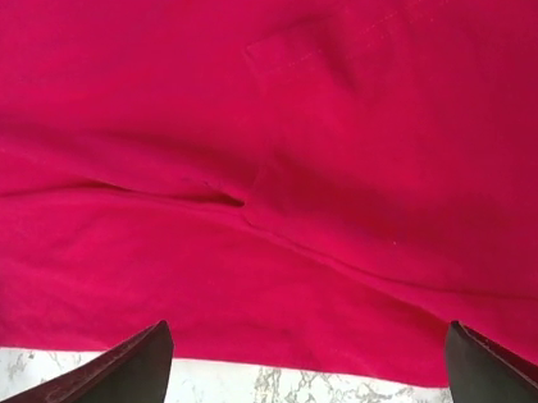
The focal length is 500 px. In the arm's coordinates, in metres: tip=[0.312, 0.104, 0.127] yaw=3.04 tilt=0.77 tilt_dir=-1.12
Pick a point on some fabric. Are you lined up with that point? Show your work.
Fabric: at (324, 161)
Spot straight below the gripper: (411, 264)
Offset right in the picture ≈ -0.046 m
Offset up in the picture ≈ 0.050 m
Picture right, in the arm's axes = (cos(yaw), sin(yaw)) = (cos(3.04), sin(3.04)) = (-0.995, 0.101)
Picture up, in the arm's axes = (-sin(yaw), cos(yaw)) = (-0.101, -0.995)
Move = offset right × picture right + offset up × picture up = -0.046 × (-0.995, 0.101) + 0.050 × (-0.101, -0.995) = (0.041, -0.054) m
Goal = tip + move = (0.312, 0.104) + (0.041, -0.054) = (0.353, 0.050) m
Length of the move = √(0.041² + (-0.054)²) = 0.068 m
Lined up (within 0.02 m)? 0.068 ≥ 0.02, so no
